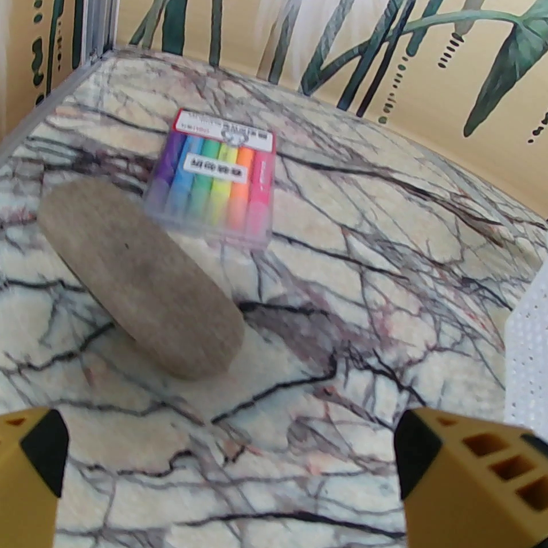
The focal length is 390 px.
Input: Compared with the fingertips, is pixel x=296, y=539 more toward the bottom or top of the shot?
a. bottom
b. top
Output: a
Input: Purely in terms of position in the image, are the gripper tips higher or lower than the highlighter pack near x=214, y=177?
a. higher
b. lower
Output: b
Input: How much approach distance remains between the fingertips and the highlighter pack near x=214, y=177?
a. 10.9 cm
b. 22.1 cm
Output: b
